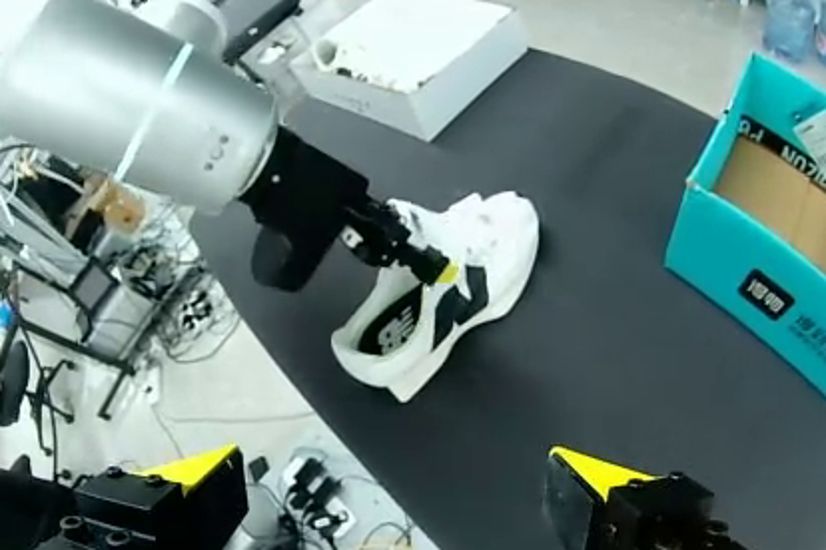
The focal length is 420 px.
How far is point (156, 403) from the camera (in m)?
1.742
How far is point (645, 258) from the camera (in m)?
0.443
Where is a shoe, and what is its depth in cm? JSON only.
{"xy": [423, 335], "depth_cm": 43.1}
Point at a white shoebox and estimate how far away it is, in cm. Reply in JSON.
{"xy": [410, 56], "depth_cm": 62.6}
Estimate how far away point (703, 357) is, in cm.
37.5
